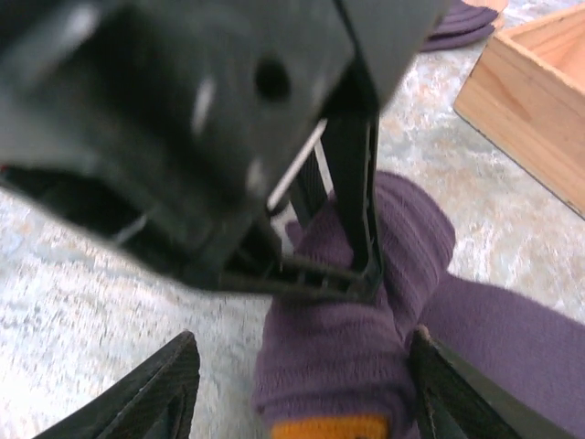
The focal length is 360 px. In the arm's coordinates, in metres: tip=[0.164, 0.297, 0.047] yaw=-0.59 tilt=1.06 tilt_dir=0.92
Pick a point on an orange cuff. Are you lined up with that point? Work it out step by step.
Orange cuff: pixel (327, 425)
Where the gripper would land if lowered vertically: (303, 350)
Error right in the image ≈ 0.006 m
Error up in the image ≈ -0.018 m
Image right, in the arm's axes = (cos(yaw), sin(yaw)) = (cos(-0.59), sin(-0.59)) = (0.831, -0.556)
Image up, in the arm's axes = (-sin(yaw), cos(yaw)) = (0.556, 0.831)
Move = error right × image right + error up × image up = 0.006 × (0.831, -0.556) + (-0.018) × (0.556, 0.831) = (-0.005, -0.018) m
New position = tip + move = (0.164, 0.297) + (-0.005, -0.018) = (0.159, 0.279) m
Distance to move = √((-0.005)² + (-0.018)²) = 0.019 m
Lined up (within 0.02 m)? 0.019 < 0.02, so yes
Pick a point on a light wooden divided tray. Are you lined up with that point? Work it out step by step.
Light wooden divided tray: pixel (521, 96)
Where the gripper would land if lowered vertically: (303, 350)
Error right in the image ≈ 0.117 m
Error up in the image ≈ 0.136 m
Image right, in the arm's axes = (cos(yaw), sin(yaw)) = (cos(-0.59), sin(-0.59)) = (0.831, -0.556)
Image up, in the arm's axes = (-sin(yaw), cos(yaw)) = (0.556, 0.831)
Move = error right × image right + error up × image up = 0.117 × (0.831, -0.556) + 0.136 × (0.556, 0.831) = (0.173, 0.048) m
New position = tip + move = (0.164, 0.297) + (0.173, 0.048) = (0.337, 0.345) m
Distance to move = √(0.173² + 0.048²) = 0.180 m
Lined up (within 0.02 m)? 0.180 ≥ 0.02, so no
